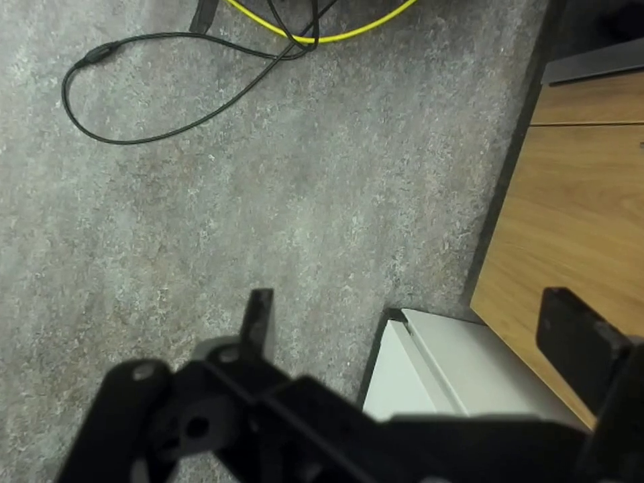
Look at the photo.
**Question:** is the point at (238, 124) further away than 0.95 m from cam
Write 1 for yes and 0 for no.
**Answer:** 1

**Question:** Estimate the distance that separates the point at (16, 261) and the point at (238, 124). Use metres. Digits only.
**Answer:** 0.72

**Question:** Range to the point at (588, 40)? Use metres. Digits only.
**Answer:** 0.96

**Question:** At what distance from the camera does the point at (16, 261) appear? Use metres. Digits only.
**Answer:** 1.32

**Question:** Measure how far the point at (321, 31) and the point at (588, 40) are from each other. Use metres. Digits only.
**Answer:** 0.58

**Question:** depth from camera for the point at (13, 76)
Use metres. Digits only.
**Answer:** 1.21

